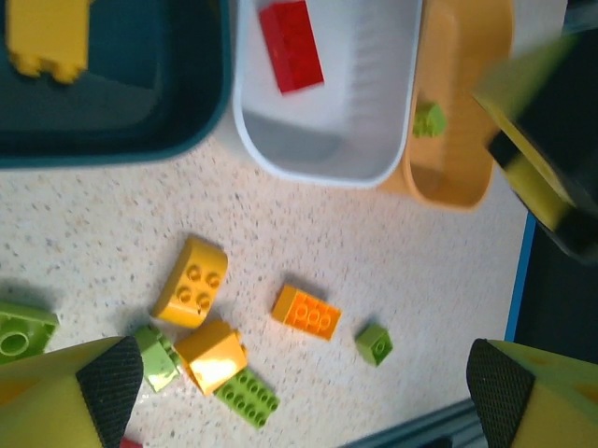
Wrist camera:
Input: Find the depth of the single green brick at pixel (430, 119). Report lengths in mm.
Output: The single green brick at pixel (430, 119) sits about 378 millimetres away.
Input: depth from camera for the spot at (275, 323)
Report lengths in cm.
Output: I'd say 32.9 centimetres.
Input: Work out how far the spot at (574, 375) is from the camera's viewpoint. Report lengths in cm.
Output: Looks like 6.9 centimetres.
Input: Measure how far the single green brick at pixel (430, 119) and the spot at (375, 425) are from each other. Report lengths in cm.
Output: Close to 36.4 centimetres.
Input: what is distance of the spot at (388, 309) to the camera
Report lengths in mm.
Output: The camera is 428 millimetres from the spot at (388, 309).
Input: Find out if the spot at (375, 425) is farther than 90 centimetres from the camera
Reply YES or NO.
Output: NO
